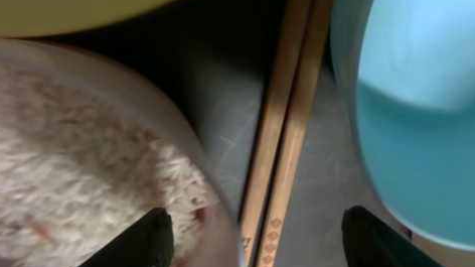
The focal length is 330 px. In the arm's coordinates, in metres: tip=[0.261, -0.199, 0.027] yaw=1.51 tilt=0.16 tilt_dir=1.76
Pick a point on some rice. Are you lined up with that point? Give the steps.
Rice: pixel (21, 196)
Where the gripper would land: (239, 160)
Offset right in the picture ≈ -0.078 m
Offset up in the picture ≈ -0.007 m
Picture right, in the arm's axes = (cos(yaw), sin(yaw)) = (cos(1.51), sin(1.51)) = (0.061, 0.998)
Picture up, in the arm's axes = (-sin(yaw), cos(yaw)) = (-0.998, 0.061)
Move = offset right × picture right + offset up × picture up = -0.078 × (0.061, 0.998) + (-0.007) × (-0.998, 0.061) = (0.002, -0.078) m
Target = tip + move = (0.261, -0.199) + (0.002, -0.078) = (0.263, -0.277) m
Distance to move = √(0.002² + (-0.078)²) = 0.078 m
Lined up (within 0.02 m)? 0.078 ≥ 0.02, so no
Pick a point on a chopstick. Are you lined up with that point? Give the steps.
Chopstick: pixel (303, 93)
Where the gripper would land: (239, 160)
Offset right in the picture ≈ 0.022 m
Offset up in the picture ≈ 0.028 m
Picture right, in the arm's axes = (cos(yaw), sin(yaw)) = (cos(1.51), sin(1.51)) = (0.061, 0.998)
Picture up, in the arm's axes = (-sin(yaw), cos(yaw)) = (-0.998, 0.061)
Move = offset right × picture right + offset up × picture up = 0.022 × (0.061, 0.998) + 0.028 × (-0.998, 0.061) = (-0.027, 0.024) m
Target = tip + move = (0.261, -0.199) + (-0.027, 0.024) = (0.234, -0.175) m
Distance to move = √((-0.027)² + 0.024²) = 0.036 m
Lined up (within 0.02 m)? 0.036 ≥ 0.02, so no
